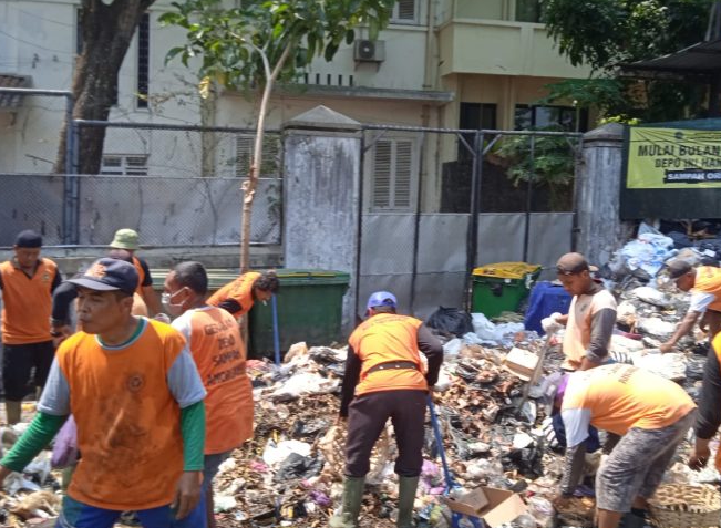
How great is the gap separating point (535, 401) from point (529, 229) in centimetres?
432

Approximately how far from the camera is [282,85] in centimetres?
1222

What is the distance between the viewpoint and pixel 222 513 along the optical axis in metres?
5.46

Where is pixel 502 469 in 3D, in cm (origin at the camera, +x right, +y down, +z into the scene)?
(101, 147, 623)

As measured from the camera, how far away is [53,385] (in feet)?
11.3

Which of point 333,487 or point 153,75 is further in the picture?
point 153,75

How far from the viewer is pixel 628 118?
14.5 meters

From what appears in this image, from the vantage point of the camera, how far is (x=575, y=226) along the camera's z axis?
11.5 meters

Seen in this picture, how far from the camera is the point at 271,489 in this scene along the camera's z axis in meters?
5.80

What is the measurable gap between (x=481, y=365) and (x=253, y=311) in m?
2.42

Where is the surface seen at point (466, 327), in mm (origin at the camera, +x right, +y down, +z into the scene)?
(1249, 741, 10313)

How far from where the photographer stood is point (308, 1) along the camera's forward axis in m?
8.16

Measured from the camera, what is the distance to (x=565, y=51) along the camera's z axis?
15.5 m

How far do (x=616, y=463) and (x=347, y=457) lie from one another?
5.08 feet

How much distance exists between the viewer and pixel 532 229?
446 inches

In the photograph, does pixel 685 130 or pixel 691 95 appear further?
pixel 691 95

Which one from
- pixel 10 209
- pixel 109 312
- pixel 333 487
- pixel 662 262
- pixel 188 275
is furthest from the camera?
pixel 662 262

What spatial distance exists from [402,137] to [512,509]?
11507 millimetres

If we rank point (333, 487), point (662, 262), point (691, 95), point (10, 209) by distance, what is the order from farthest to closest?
1. point (691, 95)
2. point (662, 262)
3. point (10, 209)
4. point (333, 487)

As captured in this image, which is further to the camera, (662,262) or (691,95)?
(691,95)

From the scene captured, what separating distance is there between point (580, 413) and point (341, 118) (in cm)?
586

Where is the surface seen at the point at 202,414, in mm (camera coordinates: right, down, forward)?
(-609, 580, 3417)

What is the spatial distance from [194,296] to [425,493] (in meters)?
2.21
